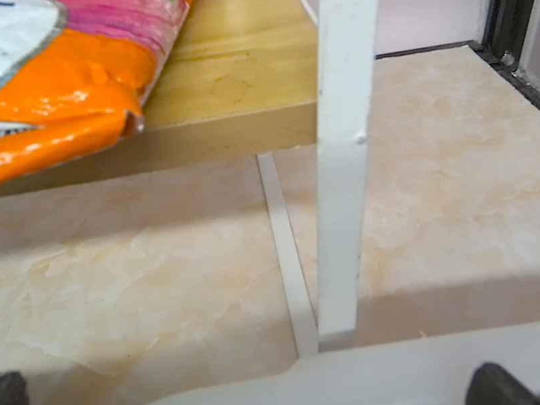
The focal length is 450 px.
Prompt: Check whether the distance from the camera to the spot at x=526, y=110 is below 0.9 m. Return a boolean.
Response: True

Prompt: How much distance separates the camera from the spot at x=110, y=358?
Response: ~0.246 m.

Prompt: In this picture, how far from the camera is the spot at x=483, y=181?
Response: ~0.313 m.

Prompt: From this vantage point, how far off is the spot at x=48, y=9?
Response: ~0.092 m.

